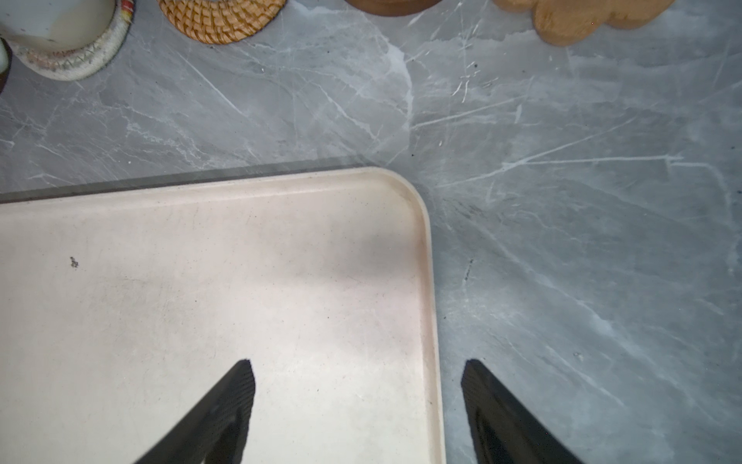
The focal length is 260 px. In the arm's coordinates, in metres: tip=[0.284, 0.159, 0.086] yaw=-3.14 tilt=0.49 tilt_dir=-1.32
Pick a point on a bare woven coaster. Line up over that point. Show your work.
Bare woven coaster: at (222, 21)
Going straight down, the gripper lands at: (374, 311)
Error right in the picture ~ -0.102 m
Error up in the picture ~ 0.178 m
Picture right, in the arm's axes = (cos(yaw), sin(yaw)) = (cos(-3.14), sin(-3.14)) = (-1.000, -0.002)
Picture up, in the arm's axes = (-sin(yaw), cos(yaw)) = (0.002, -1.000)
Move = error right * picture right + error up * picture up = -0.102 * (-1.000, -0.002) + 0.178 * (0.002, -1.000) = (0.102, -0.178) m
Target = tip + move = (0.284, 0.159) + (0.102, -0.178) = (0.386, -0.019) m
Length of the move = sqrt(0.102**2 + (-0.178)**2) = 0.205 m
Lined up before moving (within 0.02 m)? 0.205 >= 0.02, so no
